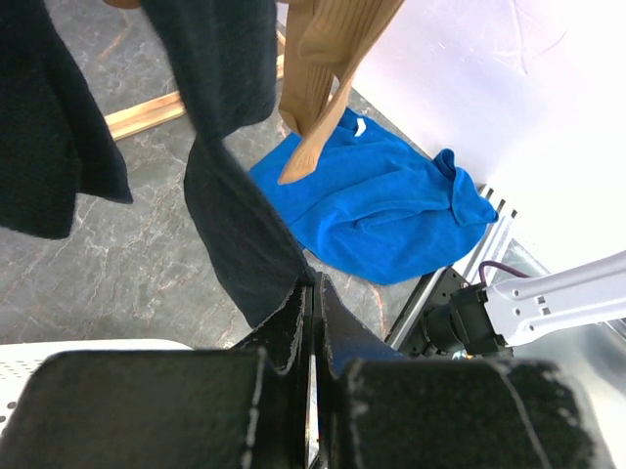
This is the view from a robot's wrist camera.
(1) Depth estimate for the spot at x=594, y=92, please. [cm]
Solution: 51.0 cm
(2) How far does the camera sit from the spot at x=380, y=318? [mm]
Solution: 522 mm
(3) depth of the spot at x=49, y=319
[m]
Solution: 0.381 m
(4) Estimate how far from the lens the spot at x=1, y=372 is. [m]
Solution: 0.321 m
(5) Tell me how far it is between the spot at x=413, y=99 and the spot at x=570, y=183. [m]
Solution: 0.292 m
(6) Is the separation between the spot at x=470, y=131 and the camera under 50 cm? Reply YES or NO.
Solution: NO
